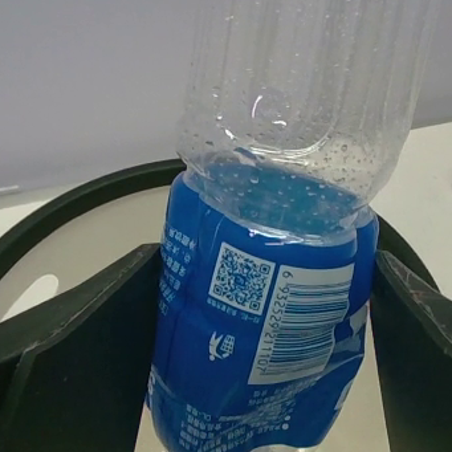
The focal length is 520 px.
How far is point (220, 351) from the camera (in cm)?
12.5
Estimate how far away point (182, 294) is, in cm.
12.8
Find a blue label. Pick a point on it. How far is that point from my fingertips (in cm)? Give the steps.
Where the fingertips would meet: pixel (264, 260), depth ≈ 14.9 cm
Blue label: pixel (260, 339), depth ≈ 12.3 cm
Forward = object depth - fingertip depth = 12.3 - 14.9 = -2.6 cm
Right of the fingertips ≈ 0.0 cm
Down from the fingertips ≈ 1.6 cm
Straight-line distance = sqrt(forward^2 + right^2 + down^2) = sqrt((-2.6)^2 + 0.0^2 + 1.6^2) = 3.1 cm
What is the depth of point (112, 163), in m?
0.622
